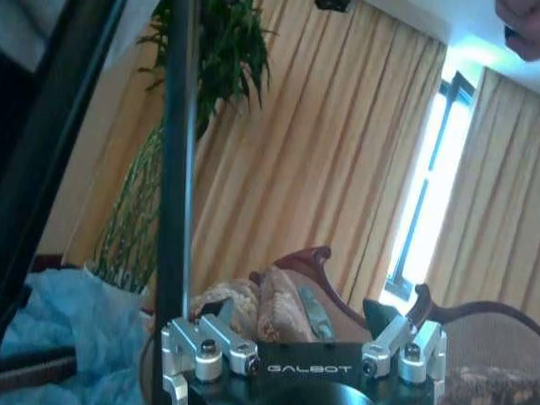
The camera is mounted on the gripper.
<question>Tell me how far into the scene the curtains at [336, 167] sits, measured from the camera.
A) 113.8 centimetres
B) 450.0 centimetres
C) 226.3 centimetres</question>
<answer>C</answer>
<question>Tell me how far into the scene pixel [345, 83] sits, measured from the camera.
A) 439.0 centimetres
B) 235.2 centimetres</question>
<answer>B</answer>
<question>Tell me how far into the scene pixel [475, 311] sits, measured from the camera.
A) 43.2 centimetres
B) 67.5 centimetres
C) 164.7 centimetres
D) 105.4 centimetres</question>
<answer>C</answer>
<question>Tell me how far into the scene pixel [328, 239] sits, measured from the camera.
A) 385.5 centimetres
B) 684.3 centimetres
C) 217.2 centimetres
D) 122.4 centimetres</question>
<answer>C</answer>
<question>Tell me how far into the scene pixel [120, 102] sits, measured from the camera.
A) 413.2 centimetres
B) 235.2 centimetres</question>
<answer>B</answer>
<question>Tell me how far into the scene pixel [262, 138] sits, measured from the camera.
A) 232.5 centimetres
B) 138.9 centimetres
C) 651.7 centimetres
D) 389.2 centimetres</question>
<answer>A</answer>
